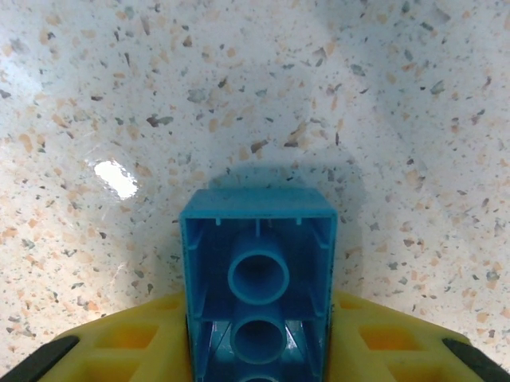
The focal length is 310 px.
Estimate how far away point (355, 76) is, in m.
0.077
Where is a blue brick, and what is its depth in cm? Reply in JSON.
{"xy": [259, 244], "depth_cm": 6.8}
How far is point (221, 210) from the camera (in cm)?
6.5
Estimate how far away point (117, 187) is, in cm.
8.3
